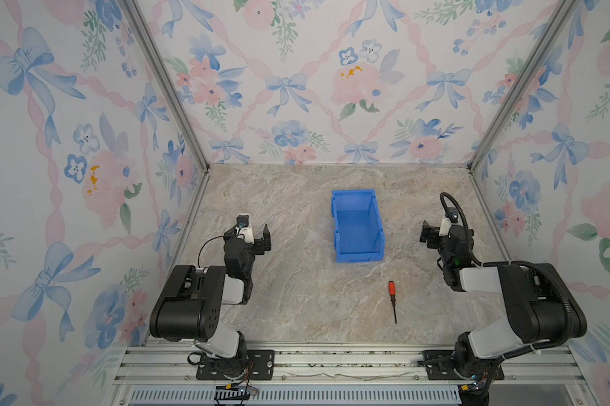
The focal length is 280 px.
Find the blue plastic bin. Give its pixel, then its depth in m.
(358, 231), 1.014 m
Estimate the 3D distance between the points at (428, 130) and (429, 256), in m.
0.500
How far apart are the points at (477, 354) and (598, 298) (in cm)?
35.1
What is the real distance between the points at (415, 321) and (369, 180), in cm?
55.8
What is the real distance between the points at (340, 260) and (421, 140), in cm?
61.4
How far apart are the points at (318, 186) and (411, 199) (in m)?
0.373
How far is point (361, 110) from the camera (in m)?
1.053
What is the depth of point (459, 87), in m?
0.978
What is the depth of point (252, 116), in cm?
107.2
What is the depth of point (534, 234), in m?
0.911
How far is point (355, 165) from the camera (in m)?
1.239
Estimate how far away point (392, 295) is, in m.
0.870
